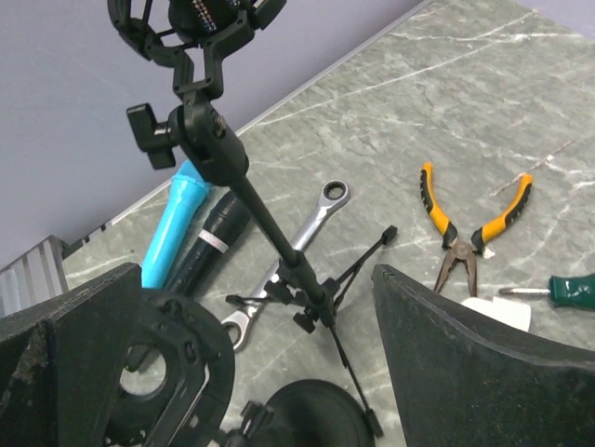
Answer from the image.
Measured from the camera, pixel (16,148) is eighteen inches away.
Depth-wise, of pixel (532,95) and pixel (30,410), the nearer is pixel (30,410).
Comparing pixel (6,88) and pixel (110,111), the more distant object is pixel (110,111).
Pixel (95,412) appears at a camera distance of four inches.
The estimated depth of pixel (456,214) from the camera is seventeen inches.
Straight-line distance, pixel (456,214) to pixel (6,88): nineteen inches.
